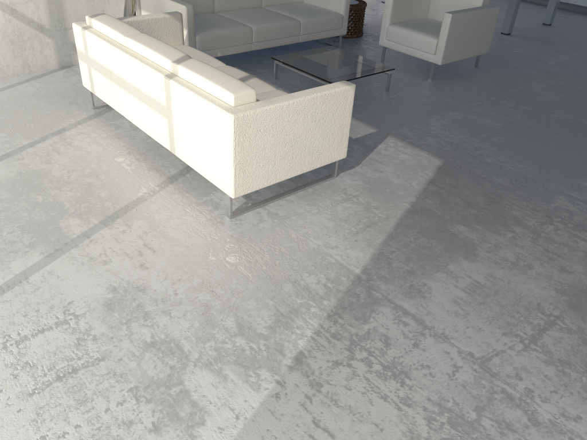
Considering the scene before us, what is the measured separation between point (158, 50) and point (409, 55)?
330 cm

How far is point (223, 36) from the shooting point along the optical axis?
4.33 meters

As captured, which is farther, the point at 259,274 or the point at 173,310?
the point at 259,274

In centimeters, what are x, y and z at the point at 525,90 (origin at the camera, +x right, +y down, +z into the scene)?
(210, -117, 461)

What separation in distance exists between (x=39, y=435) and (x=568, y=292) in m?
2.19

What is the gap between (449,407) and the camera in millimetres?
1759

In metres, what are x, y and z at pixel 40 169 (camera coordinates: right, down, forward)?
(-1.46, -0.29, 2.93)

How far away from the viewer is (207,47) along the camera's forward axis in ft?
14.0

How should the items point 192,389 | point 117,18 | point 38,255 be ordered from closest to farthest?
point 192,389 → point 38,255 → point 117,18

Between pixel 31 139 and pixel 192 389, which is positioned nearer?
pixel 192 389

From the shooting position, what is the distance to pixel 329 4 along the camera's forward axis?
17.1 feet

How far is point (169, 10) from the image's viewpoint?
13.8 ft

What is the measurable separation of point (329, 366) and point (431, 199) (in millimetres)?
1395

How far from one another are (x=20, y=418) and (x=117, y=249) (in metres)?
0.90

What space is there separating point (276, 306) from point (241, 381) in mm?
404

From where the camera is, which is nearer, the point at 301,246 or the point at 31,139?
the point at 301,246

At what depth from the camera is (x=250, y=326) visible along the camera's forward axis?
202 cm

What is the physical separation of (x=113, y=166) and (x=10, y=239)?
795 millimetres

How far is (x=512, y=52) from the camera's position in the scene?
5.68 metres

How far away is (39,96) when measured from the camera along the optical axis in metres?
3.84

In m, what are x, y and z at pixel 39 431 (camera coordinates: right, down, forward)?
(-0.80, 0.66, 1.59)

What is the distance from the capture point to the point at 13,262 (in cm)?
225

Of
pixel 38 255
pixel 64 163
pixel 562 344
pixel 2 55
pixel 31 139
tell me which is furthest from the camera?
pixel 2 55
